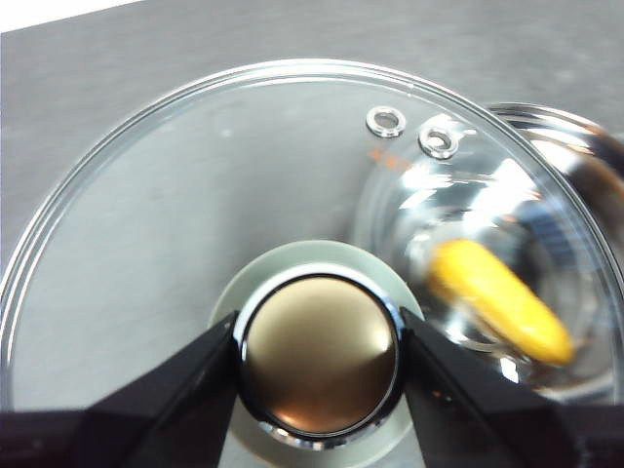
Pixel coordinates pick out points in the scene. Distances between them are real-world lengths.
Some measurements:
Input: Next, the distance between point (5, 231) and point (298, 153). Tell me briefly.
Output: Just about 323 millimeters.
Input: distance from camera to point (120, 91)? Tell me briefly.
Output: 536 millimeters, roughly.
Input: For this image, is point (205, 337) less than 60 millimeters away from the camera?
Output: No.
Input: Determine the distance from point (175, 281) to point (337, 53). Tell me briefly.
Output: About 339 millimeters.
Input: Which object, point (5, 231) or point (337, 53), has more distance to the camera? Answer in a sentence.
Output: Point (337, 53) is the farther one.
